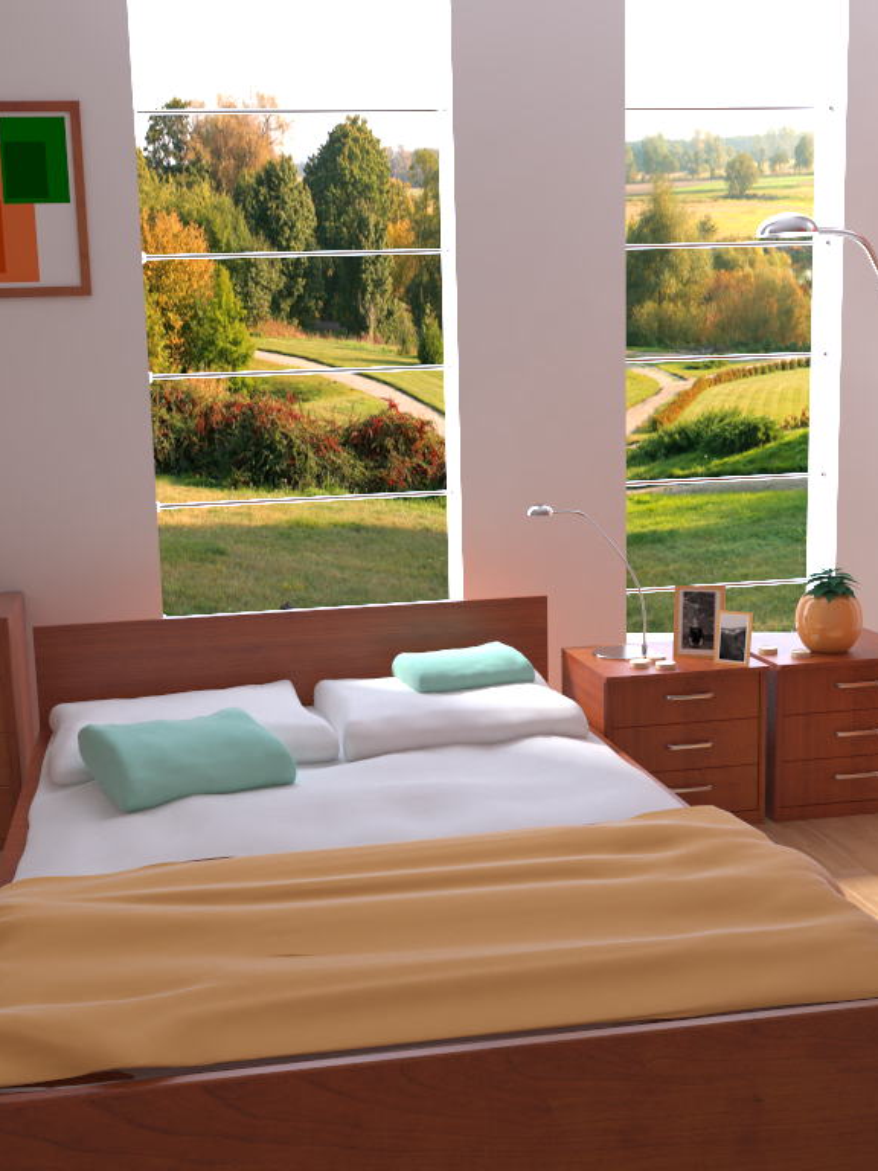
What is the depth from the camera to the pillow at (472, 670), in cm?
358.3
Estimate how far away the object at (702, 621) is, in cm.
358.9
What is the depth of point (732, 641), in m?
3.483
